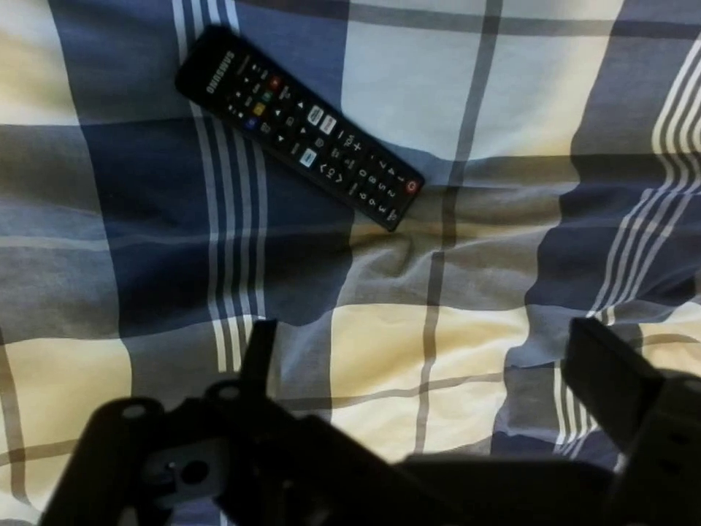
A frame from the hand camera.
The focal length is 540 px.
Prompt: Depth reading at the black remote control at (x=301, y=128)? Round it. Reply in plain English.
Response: Looking through the camera, the black remote control at (x=301, y=128) is about 12 in away.

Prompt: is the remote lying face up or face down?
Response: It's lying face up, with its buttons showing.

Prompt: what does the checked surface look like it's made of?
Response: It looks like soft woven fabric.

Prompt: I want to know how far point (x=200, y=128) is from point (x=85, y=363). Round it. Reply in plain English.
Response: A straight line from point (x=200, y=128) to point (x=85, y=363) would be 7 in long.

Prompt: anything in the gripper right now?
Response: No, there's nothing between the gripper's jaws.

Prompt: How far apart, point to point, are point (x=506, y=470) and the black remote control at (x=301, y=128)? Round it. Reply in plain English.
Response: Point (x=506, y=470) and the black remote control at (x=301, y=128) are 10 in apart.

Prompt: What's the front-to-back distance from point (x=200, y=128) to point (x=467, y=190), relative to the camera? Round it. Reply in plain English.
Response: The front-to-back separation from point (x=200, y=128) back to point (x=467, y=190) is 2 in.

